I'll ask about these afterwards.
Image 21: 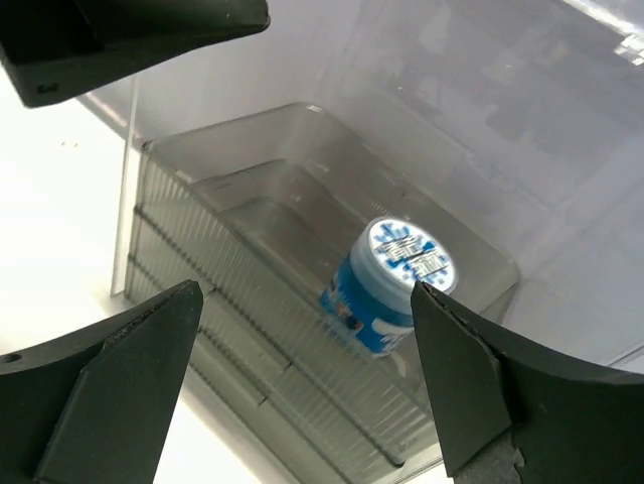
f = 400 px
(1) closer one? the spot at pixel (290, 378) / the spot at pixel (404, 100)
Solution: the spot at pixel (290, 378)
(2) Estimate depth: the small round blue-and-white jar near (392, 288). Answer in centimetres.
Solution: 22.3 centimetres
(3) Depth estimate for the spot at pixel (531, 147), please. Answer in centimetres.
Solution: 29.0 centimetres
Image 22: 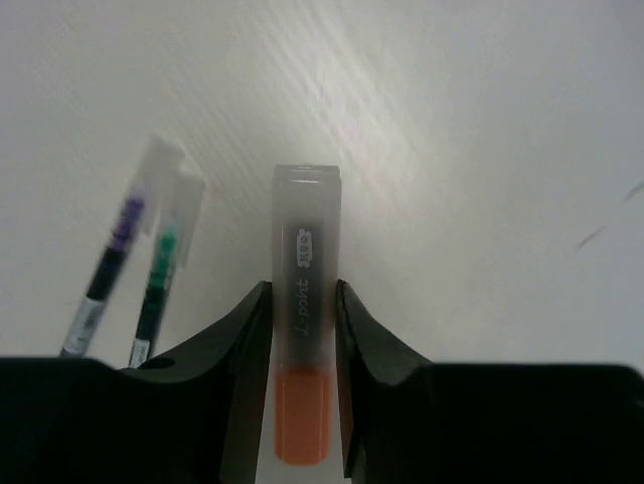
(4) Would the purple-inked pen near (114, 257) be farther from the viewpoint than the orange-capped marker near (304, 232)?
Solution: yes
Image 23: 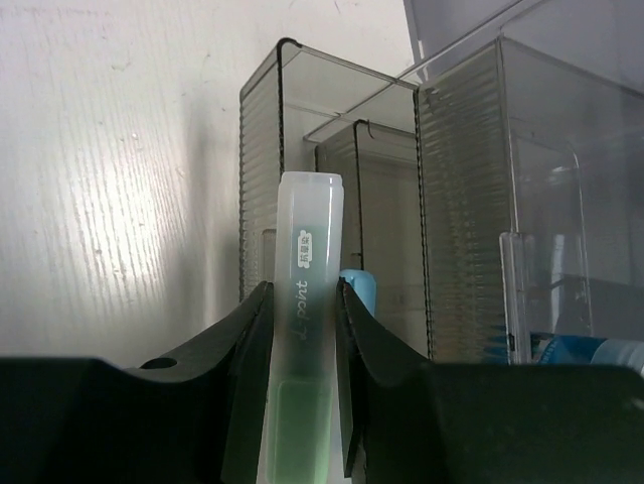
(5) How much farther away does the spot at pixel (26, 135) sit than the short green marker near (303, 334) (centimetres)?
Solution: 6.9 centimetres
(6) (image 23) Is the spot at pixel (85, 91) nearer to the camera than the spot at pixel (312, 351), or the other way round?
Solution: the spot at pixel (312, 351)
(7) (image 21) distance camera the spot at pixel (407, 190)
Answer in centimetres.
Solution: 36.2 centimetres
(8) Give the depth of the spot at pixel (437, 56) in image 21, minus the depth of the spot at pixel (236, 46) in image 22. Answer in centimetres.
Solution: 12.4 centimetres
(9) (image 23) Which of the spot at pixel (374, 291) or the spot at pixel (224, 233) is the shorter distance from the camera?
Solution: the spot at pixel (374, 291)
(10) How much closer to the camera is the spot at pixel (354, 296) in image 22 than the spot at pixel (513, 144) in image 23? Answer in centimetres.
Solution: 3.7 centimetres
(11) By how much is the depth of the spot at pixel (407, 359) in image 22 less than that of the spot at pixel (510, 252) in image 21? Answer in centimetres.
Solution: 25.6 centimetres
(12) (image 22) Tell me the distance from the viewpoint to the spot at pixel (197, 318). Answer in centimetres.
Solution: 19.4 centimetres
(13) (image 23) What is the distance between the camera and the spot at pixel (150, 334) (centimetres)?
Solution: 22.9 centimetres
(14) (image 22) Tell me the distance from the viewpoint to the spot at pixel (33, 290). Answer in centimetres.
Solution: 19.1 centimetres
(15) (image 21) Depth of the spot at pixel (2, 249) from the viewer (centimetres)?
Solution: 32.9 centimetres
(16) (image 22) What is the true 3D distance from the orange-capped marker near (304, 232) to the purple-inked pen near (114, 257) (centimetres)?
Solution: 10.0 centimetres
